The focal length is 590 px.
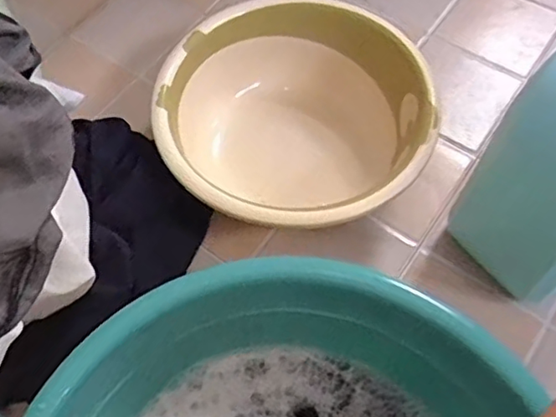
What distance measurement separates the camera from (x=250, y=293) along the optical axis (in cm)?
51.0

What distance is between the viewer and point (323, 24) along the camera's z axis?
0.74 metres

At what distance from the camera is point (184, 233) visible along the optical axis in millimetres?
697

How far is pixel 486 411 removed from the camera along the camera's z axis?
49.0 centimetres

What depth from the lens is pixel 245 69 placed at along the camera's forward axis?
75.9 centimetres

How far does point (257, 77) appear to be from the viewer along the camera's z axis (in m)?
0.77

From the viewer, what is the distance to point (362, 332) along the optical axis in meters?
0.54

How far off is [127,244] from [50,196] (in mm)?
233

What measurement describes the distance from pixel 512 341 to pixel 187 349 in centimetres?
36.4

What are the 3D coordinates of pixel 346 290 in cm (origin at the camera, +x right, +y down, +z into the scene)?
(5.5, 6.7, 50.1)

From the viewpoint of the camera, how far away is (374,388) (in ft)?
1.89

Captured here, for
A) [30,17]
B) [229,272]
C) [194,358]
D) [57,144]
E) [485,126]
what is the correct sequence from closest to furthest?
1. [57,144]
2. [229,272]
3. [194,358]
4. [485,126]
5. [30,17]

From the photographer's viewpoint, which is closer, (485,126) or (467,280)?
(467,280)

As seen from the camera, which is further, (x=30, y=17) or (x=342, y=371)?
(x=30, y=17)

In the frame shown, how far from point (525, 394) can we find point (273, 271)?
20.6 centimetres

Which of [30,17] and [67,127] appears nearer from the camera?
[67,127]

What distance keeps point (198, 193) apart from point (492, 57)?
0.51 metres

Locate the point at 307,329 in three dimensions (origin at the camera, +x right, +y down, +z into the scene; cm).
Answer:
(2.5, 11.0, 55.8)

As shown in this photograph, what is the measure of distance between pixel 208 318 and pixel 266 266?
0.07 m

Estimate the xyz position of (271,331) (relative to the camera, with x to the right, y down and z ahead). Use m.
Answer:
(-0.008, 0.113, 0.565)

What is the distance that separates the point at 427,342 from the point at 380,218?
0.829ft

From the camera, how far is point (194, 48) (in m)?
0.69

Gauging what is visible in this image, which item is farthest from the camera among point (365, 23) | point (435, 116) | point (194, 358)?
point (365, 23)
